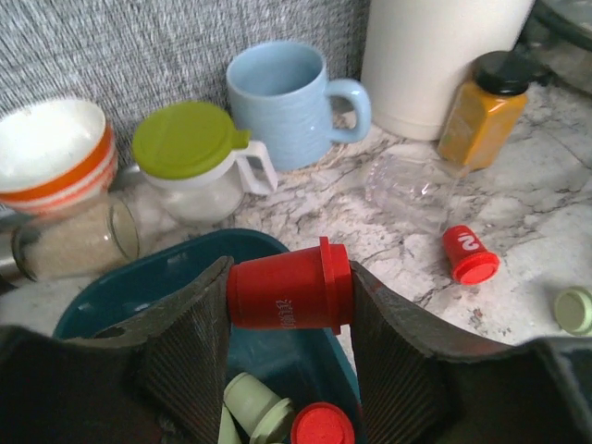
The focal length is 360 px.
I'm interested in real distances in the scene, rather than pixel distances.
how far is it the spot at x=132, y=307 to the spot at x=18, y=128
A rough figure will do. 21 cm
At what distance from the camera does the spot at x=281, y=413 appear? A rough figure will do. 22 cm
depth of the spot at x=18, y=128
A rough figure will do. 33 cm
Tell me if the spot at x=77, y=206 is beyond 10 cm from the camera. Yep
